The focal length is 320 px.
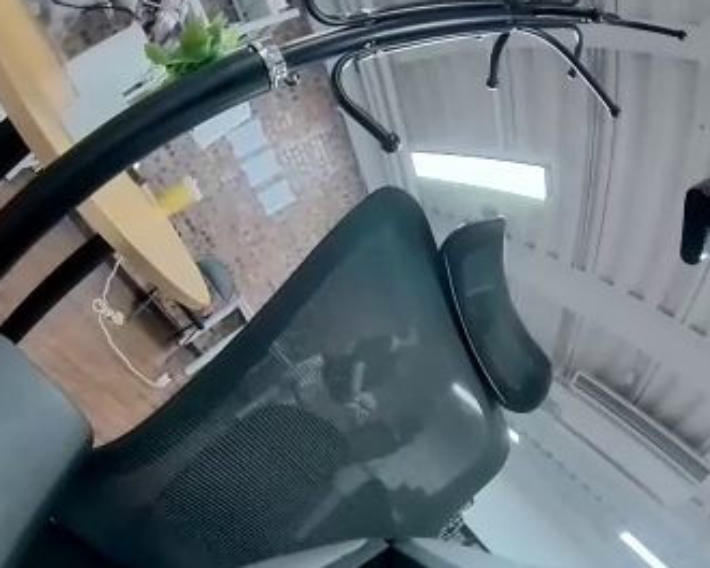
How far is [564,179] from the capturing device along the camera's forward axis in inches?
74.97

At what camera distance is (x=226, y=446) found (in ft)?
0.88

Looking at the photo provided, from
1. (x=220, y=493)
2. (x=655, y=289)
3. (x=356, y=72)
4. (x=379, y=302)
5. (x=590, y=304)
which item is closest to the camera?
(x=220, y=493)

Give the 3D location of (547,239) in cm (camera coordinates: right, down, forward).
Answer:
(141.9, -38.7, 224.8)

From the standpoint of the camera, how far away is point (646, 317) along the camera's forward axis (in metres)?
1.64

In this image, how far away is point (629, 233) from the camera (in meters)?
1.64

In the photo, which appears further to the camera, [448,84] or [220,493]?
[448,84]

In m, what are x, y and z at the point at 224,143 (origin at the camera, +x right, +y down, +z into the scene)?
(-0.957, -1.074, 2.379)

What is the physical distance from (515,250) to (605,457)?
201.1cm

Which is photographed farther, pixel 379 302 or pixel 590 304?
pixel 590 304

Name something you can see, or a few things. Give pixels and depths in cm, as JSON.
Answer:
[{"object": "backrest", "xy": [300, 427], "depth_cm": 31.2}]

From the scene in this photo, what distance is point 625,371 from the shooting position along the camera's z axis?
1.97 meters

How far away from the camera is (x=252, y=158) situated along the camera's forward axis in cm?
250.5

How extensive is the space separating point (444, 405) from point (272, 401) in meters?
0.26

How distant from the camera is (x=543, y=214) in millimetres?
2179

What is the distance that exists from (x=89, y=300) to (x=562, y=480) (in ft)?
15.14

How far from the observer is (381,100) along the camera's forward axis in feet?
8.32

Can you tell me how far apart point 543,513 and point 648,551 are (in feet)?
4.07
